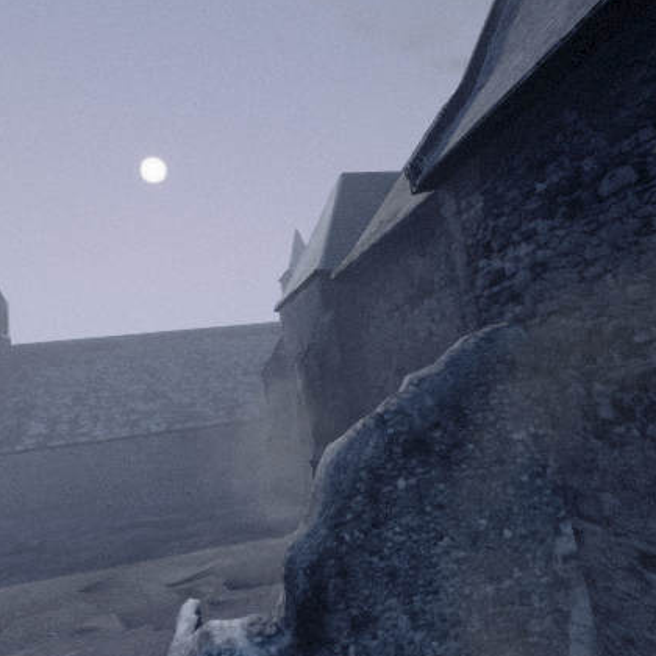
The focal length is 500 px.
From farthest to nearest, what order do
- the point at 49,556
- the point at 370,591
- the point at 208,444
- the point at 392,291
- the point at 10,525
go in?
the point at 208,444, the point at 10,525, the point at 49,556, the point at 392,291, the point at 370,591

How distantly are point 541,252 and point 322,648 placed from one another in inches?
179

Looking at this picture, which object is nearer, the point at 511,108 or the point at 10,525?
the point at 511,108

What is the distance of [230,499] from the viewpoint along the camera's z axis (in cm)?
2200

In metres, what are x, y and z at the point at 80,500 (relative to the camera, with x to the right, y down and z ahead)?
(-12.64, 8.65, 25.61)

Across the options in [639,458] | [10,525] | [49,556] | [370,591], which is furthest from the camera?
[10,525]

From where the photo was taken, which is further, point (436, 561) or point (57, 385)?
point (57, 385)

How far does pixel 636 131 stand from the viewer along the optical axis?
4.24m

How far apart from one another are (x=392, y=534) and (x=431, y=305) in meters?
4.97

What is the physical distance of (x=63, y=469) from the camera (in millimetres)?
25567

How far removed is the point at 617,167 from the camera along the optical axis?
4.47 m

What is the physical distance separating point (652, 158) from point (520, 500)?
356cm

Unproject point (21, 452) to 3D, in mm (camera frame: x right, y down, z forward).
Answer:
(-15532, 6168, 24998)

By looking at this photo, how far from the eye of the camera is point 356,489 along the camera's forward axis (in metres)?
5.34

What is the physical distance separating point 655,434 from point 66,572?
15286 millimetres

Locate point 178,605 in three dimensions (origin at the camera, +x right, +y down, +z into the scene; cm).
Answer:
(-326, 592, 1126)

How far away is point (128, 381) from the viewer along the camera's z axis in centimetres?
2963

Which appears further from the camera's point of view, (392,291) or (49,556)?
(49,556)

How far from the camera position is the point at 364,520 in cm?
530

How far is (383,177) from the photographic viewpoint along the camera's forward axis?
1964cm

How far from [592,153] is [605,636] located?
471 centimetres

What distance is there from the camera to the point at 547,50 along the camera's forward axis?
449 centimetres

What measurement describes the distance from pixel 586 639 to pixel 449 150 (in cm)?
550
